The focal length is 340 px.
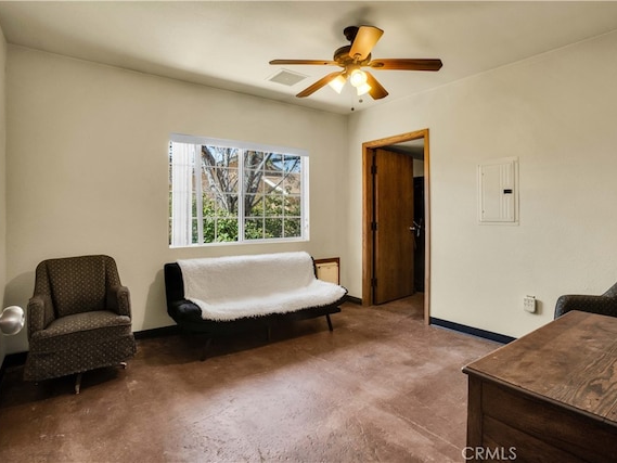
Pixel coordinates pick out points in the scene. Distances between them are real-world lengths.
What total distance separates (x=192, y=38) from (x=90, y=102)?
3.77 feet

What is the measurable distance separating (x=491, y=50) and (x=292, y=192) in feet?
8.30

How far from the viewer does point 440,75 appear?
10.8 ft

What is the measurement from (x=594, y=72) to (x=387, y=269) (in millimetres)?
2945

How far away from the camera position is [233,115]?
12.4 ft

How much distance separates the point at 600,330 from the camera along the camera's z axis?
1.41m

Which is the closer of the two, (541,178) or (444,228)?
(541,178)

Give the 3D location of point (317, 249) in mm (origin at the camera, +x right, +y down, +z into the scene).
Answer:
(113, 243, 4489)

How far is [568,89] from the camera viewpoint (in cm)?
274

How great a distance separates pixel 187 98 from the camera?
11.4 feet

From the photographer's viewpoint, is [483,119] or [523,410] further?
[483,119]

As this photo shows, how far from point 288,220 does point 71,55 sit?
2.67 m

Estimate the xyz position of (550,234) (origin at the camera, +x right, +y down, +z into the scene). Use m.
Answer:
(2.02, 0.03, 2.87)

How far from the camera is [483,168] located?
10.8 ft

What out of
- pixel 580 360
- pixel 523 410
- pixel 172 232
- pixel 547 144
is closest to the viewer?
pixel 523 410

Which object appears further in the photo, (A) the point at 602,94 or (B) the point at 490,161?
(B) the point at 490,161

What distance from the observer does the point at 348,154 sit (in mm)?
4714

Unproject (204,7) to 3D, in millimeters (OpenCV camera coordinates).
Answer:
(-680, -1464, 2229)

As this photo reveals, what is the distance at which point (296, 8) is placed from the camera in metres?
2.24

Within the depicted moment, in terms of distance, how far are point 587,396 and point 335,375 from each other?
1.86 meters

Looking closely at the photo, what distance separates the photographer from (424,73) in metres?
3.22

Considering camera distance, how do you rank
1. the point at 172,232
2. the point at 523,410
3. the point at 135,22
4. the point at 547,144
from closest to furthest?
the point at 523,410, the point at 135,22, the point at 547,144, the point at 172,232

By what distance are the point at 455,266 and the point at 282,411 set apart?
7.70 feet
